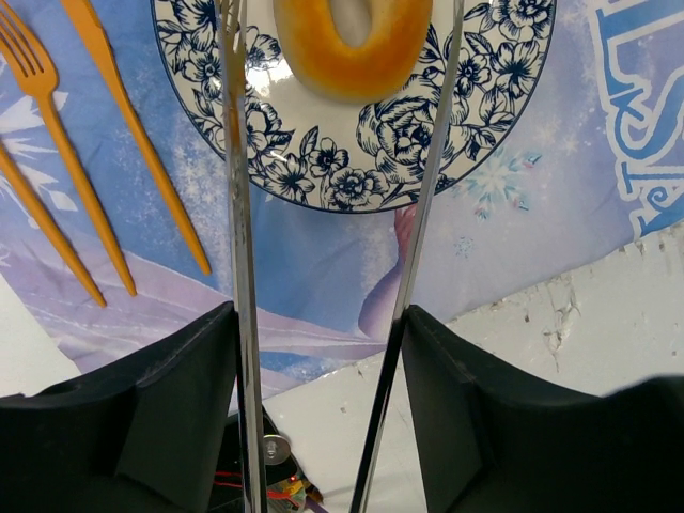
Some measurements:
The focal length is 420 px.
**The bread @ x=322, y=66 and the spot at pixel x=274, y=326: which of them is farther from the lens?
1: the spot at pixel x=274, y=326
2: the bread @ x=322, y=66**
1: the spot at pixel x=274, y=326

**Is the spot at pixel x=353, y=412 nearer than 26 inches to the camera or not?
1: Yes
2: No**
1: Yes

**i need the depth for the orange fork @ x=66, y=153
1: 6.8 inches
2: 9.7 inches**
2: 9.7 inches

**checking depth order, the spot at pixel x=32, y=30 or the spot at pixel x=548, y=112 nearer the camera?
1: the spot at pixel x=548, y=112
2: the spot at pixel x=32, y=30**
2: the spot at pixel x=32, y=30

